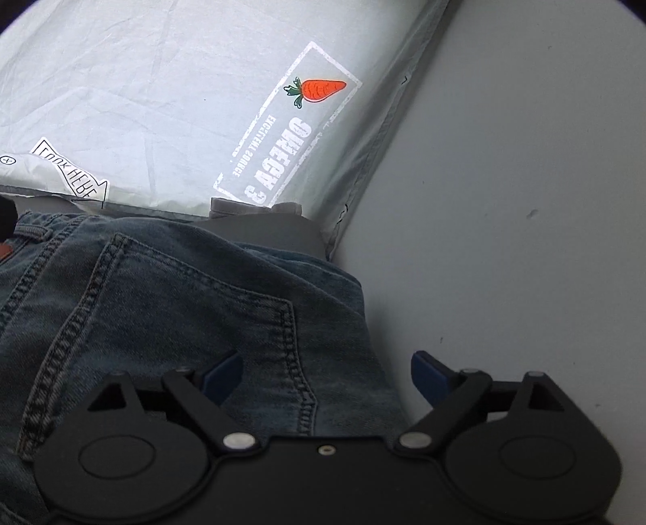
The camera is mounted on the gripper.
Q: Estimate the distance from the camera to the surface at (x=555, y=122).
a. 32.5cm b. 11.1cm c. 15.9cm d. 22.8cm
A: b
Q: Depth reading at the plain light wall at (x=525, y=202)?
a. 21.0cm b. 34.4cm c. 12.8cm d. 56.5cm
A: c
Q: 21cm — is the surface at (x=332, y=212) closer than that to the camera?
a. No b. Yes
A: a
